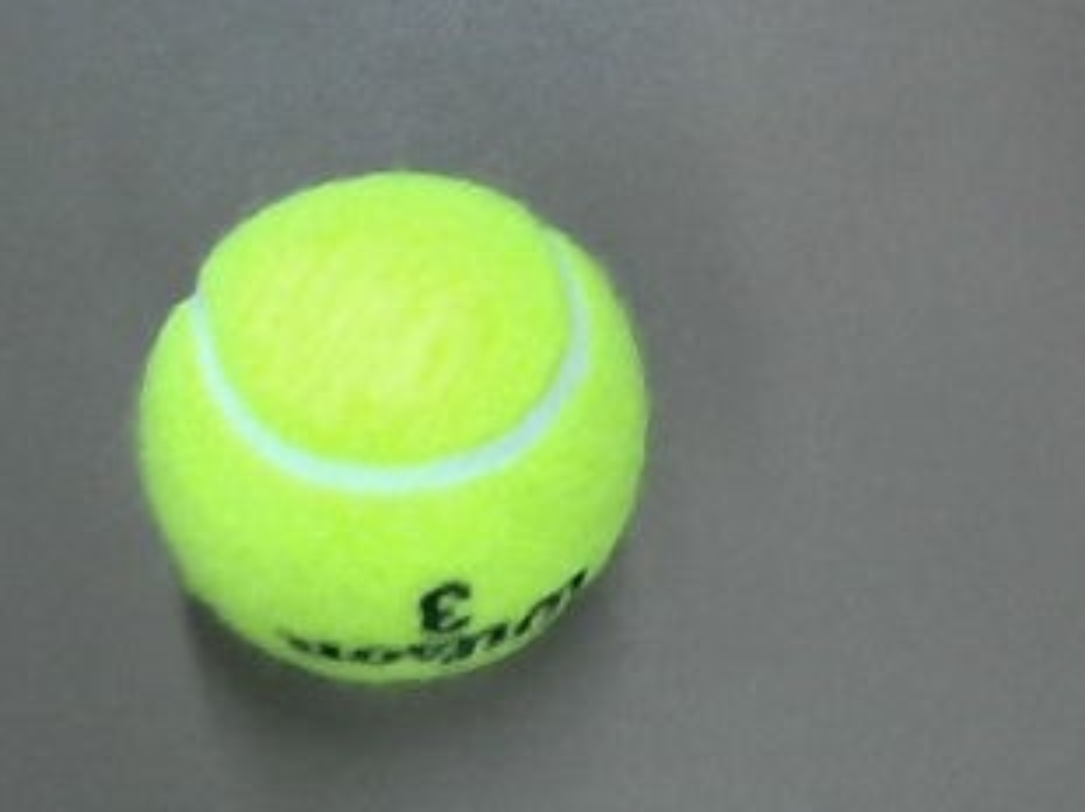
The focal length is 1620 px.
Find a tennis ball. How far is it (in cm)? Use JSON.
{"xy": [390, 397], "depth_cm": 19.5}
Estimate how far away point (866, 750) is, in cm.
25.5
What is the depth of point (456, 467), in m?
0.195
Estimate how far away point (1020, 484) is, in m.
0.259
